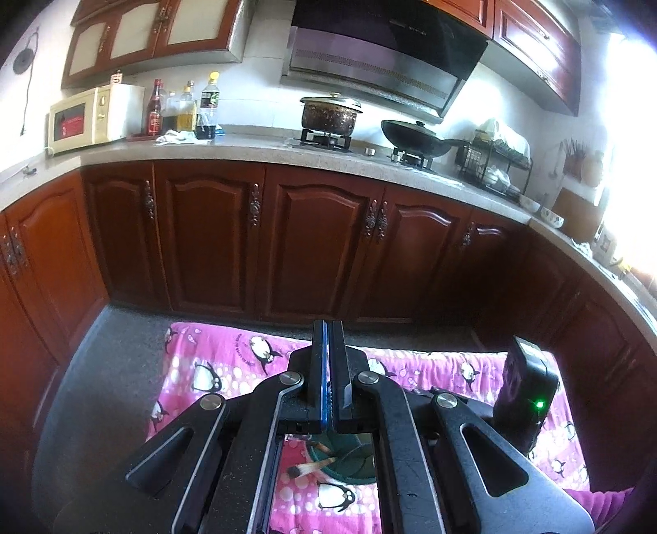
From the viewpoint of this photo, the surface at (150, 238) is 80 cm away.
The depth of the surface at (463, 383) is 39 cm.
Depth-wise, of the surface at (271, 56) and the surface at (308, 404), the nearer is the surface at (308, 404).
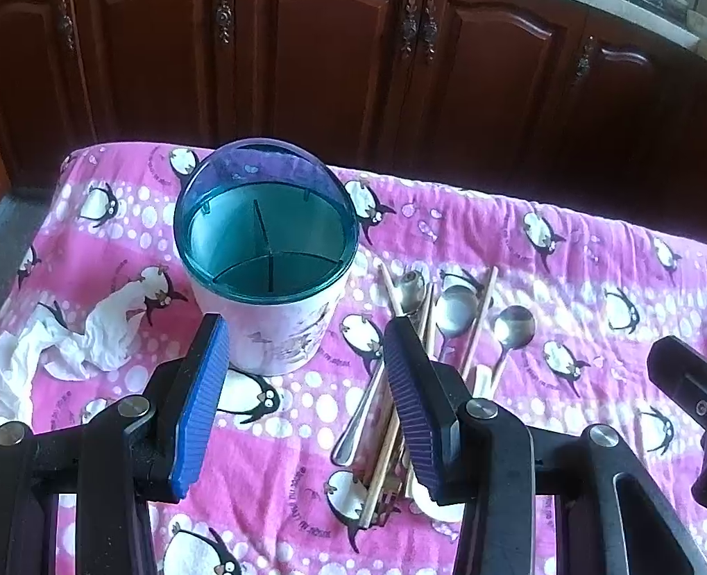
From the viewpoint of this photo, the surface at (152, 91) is 86 cm away.
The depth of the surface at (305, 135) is 98 cm.
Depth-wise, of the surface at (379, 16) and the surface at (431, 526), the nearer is the surface at (431, 526).
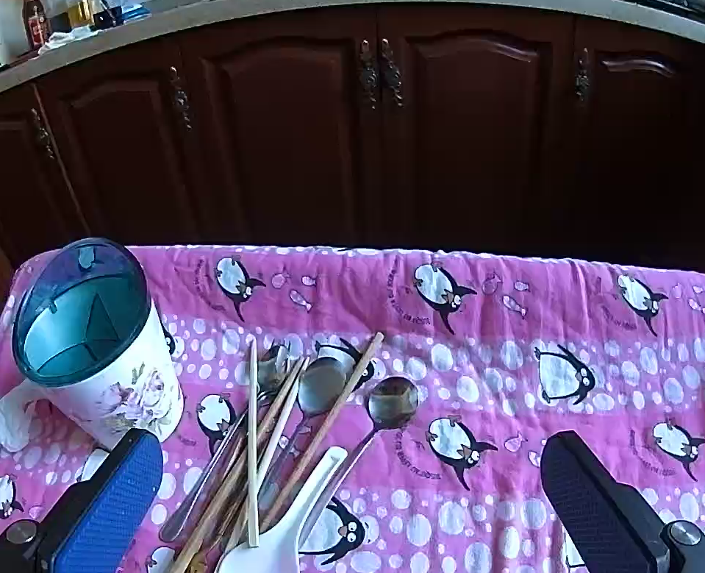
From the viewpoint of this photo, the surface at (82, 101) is 85 cm away.
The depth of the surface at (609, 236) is 104 cm.
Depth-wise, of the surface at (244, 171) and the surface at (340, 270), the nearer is the surface at (340, 270).
